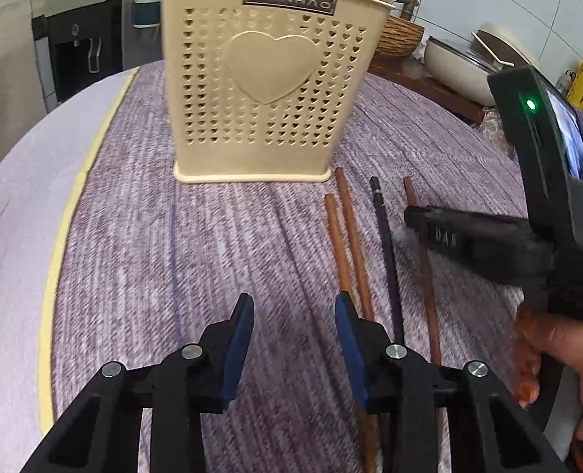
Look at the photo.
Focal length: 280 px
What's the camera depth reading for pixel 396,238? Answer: 0.203 m
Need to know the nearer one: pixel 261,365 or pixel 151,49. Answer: pixel 261,365
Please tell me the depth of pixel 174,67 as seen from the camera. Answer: 0.130 m
